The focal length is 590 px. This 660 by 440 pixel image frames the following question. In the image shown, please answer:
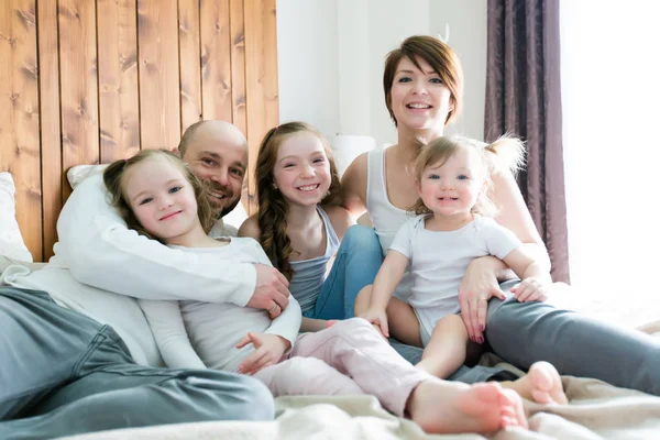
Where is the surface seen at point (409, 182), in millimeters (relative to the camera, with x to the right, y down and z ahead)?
(248, -118, 1834)

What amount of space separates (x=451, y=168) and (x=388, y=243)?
345mm

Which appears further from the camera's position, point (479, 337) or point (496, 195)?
point (496, 195)

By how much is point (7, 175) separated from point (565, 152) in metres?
2.75

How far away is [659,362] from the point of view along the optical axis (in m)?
0.91

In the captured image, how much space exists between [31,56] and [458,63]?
5.50 ft

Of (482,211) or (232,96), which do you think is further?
(232,96)

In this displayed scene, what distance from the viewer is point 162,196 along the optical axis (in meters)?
1.40

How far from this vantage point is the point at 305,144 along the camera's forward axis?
1.74 meters

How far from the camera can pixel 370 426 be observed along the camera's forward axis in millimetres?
759

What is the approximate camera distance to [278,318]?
1.33 meters

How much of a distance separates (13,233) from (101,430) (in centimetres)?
143

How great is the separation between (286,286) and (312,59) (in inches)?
112

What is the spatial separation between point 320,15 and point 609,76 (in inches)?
74.8

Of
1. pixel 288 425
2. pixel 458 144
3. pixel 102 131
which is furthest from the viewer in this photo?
pixel 102 131

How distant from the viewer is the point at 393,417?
83 centimetres

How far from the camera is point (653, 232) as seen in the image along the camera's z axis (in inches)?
116

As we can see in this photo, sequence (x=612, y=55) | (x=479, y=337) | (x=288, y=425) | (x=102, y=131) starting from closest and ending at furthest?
(x=288, y=425) < (x=479, y=337) < (x=102, y=131) < (x=612, y=55)

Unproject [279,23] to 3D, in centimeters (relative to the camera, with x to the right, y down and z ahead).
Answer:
(-31, -123, 369)

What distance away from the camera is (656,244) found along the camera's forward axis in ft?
9.68

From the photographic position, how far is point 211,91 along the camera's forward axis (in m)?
3.11

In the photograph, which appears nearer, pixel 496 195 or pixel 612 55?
pixel 496 195

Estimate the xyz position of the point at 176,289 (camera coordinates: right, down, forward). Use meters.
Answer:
(-0.33, 0.15, 1.25)
